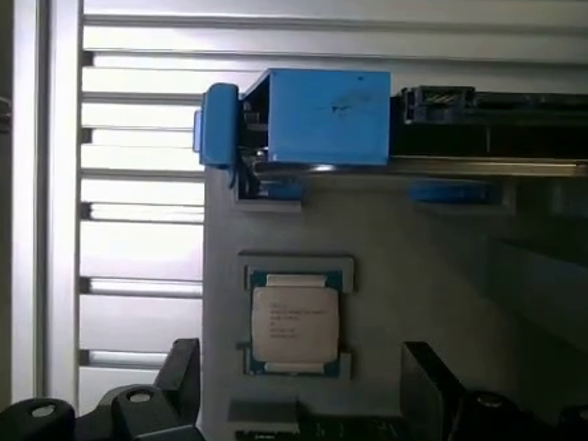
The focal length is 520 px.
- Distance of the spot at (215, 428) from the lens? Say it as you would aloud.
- Twenty-seven centimetres.
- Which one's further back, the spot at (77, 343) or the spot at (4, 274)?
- The spot at (4, 274).
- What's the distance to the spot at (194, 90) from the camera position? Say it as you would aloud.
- Twenty-seven centimetres.
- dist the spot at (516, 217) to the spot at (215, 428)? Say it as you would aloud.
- Nineteen centimetres.
